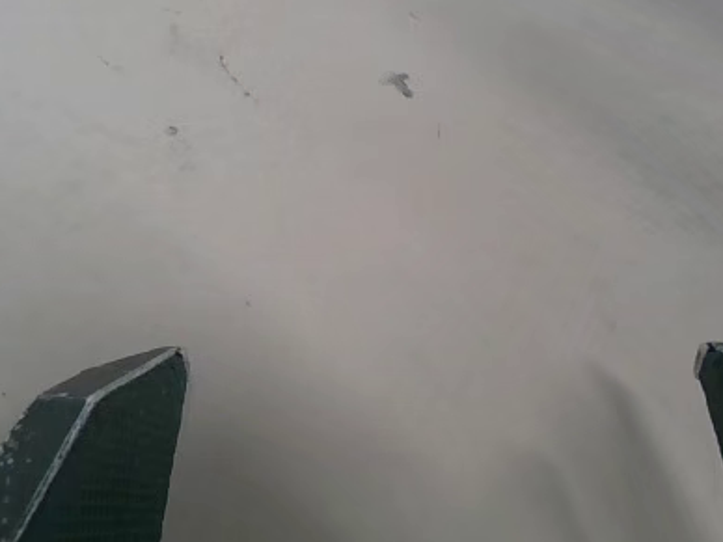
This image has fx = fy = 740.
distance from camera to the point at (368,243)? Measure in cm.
13.8 centimeters.
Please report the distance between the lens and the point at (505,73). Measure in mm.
182 millimeters.
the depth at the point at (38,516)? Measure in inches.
2.4 inches.
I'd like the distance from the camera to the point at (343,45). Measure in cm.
17.8 centimeters.
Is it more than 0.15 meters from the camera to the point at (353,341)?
No.
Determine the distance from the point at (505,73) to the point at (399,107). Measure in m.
0.033 meters.
